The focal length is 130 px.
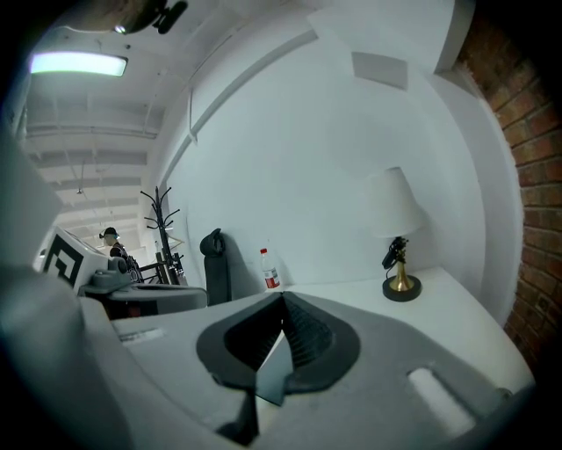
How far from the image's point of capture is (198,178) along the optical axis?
1.053m

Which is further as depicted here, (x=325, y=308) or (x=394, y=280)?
(x=394, y=280)

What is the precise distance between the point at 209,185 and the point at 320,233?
91.6cm

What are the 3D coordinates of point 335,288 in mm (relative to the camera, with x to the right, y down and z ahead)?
(227, 273, 514)

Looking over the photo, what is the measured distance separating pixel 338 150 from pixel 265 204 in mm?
437

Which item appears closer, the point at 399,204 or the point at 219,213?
the point at 399,204

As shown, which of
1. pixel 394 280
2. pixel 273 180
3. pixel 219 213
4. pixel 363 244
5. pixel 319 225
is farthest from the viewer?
pixel 219 213

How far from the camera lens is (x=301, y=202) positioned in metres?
0.599

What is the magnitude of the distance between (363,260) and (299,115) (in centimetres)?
73.7

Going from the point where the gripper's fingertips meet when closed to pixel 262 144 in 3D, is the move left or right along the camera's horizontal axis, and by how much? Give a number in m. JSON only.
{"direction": "left", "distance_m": 0.103}

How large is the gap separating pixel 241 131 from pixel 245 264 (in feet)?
2.880

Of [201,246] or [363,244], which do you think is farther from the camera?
[201,246]

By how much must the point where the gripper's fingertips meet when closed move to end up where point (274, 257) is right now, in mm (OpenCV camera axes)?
(-34, 128, 607)

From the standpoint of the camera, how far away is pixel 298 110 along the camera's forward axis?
54.2 centimetres

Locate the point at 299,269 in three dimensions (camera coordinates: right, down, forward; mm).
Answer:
(86, 224, 645)

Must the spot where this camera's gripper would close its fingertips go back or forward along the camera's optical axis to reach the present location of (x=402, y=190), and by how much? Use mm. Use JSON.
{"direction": "forward", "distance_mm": 162}

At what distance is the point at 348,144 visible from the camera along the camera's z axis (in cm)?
46.3

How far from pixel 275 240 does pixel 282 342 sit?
1.554 ft

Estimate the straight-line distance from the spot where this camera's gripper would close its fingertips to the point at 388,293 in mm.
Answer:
451

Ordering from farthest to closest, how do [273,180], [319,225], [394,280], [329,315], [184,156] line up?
[184,156]
[273,180]
[319,225]
[394,280]
[329,315]

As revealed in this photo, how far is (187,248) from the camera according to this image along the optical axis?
1.342 meters

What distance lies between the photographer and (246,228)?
0.796 metres

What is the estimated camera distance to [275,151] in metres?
0.635

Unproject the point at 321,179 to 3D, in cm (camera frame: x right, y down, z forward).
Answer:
(17.2, -19.5, 54.0)

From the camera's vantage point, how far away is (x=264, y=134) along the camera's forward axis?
0.654m

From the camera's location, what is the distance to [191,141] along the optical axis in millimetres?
1092

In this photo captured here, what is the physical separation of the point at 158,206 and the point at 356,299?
1620 millimetres
